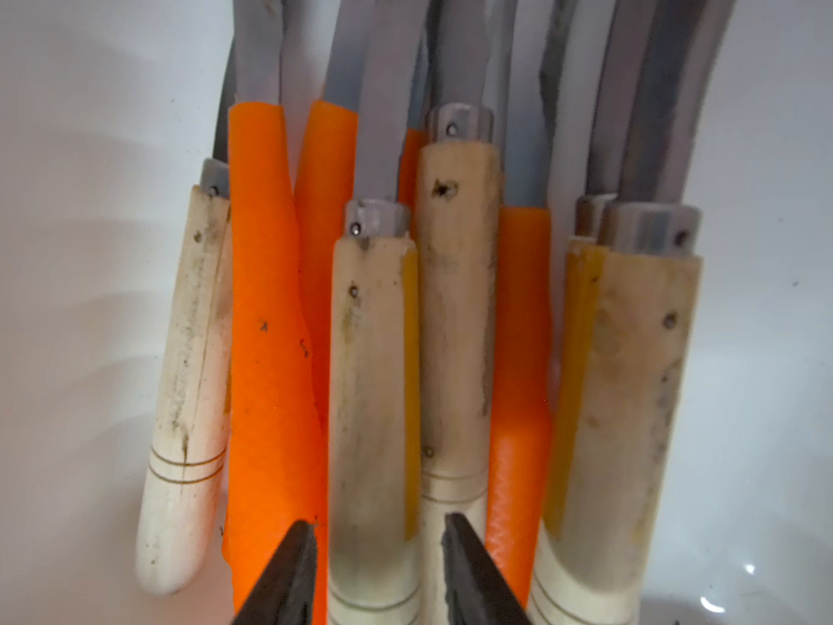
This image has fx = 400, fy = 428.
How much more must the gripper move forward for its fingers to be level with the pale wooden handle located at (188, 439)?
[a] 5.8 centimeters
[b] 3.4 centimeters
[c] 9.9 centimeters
[b] 3.4 centimeters
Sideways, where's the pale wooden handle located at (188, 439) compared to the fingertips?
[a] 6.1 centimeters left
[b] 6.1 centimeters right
[a] 6.1 centimeters left
